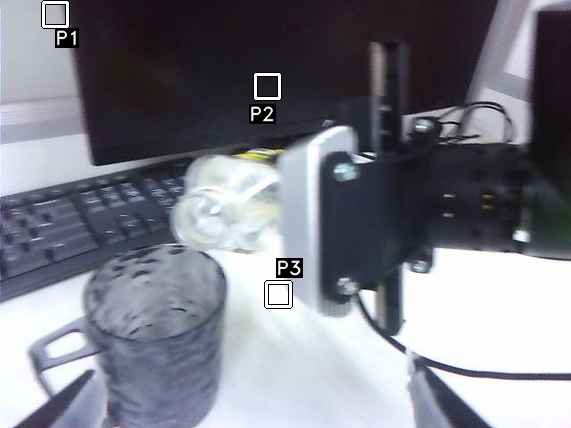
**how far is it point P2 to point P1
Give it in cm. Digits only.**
20

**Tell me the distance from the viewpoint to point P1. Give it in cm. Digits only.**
37

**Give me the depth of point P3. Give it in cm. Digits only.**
36

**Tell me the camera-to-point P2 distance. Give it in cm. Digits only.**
41

